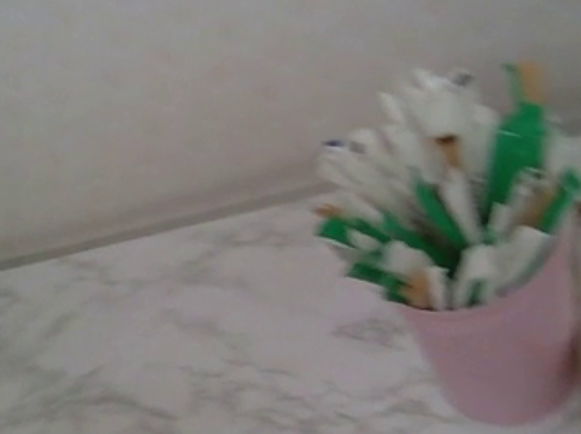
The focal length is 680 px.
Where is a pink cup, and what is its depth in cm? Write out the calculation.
Position in the image: (504, 355)
Edge pixels: (441, 378), (577, 312)
Size in pixels = √((577 − 441)² + (378 − 312)²) = 151 px
Physical size ≈ 9.4 cm
Distance from the camera = focal length × physical size / size in pixels = 680 × 9.4 / 151 = 42.3 cm
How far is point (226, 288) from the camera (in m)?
0.69
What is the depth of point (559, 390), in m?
0.46
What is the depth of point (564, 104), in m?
0.60
